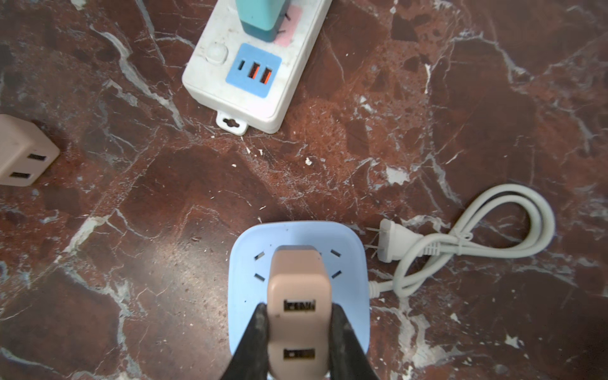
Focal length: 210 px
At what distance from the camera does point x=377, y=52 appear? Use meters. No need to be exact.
It's roughly 0.20 meters from the lens.

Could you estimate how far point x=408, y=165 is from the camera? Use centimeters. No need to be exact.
19 centimeters from the camera.

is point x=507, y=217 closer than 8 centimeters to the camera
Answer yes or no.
No

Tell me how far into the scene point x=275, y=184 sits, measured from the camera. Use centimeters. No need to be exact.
About 19 centimeters.

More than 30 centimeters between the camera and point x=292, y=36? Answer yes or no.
No

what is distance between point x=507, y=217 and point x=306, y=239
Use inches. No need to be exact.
It comes to 7 inches.

